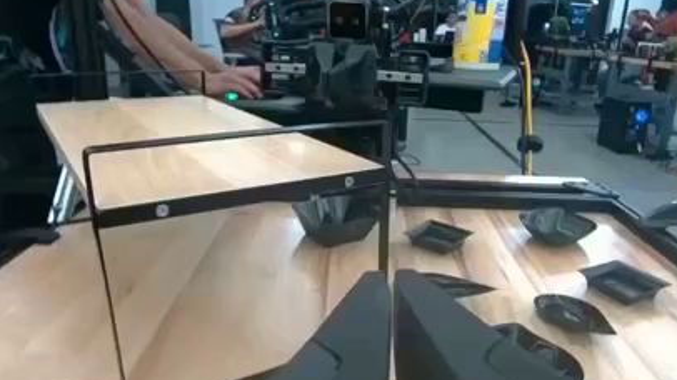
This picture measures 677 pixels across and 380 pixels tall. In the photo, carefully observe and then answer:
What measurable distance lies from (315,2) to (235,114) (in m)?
0.160

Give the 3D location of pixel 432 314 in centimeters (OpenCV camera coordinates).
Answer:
(1.4, 1.9, 8.2)

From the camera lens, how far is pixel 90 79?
0.717 meters

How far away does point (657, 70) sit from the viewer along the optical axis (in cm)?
474.6

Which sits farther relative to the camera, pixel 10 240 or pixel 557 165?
pixel 557 165

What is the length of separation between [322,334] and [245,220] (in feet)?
2.045

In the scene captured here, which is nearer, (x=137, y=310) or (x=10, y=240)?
(x=137, y=310)

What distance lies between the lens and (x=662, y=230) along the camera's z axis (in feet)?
2.137

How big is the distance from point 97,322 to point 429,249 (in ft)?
1.156

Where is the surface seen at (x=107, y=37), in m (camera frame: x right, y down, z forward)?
(-0.300, -0.198, 0.706)

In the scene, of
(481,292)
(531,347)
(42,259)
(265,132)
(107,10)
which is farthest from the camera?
(107,10)

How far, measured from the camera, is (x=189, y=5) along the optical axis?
5.521 m

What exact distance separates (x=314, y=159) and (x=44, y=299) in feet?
0.936

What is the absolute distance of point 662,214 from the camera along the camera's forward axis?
0.659 m

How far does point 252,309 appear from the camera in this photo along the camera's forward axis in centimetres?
48.1

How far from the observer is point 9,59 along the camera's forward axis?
0.903m

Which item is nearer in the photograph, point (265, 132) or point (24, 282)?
point (265, 132)

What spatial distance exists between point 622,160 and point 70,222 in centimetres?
489.0

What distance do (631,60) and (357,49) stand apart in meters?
5.097

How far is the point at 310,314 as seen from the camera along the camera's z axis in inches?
18.70

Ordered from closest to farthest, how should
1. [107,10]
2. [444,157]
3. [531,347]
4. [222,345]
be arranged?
[531,347], [222,345], [107,10], [444,157]

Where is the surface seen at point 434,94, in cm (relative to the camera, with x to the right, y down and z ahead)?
(18.8, -18.7, 106.2)

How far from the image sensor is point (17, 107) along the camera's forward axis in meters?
0.916
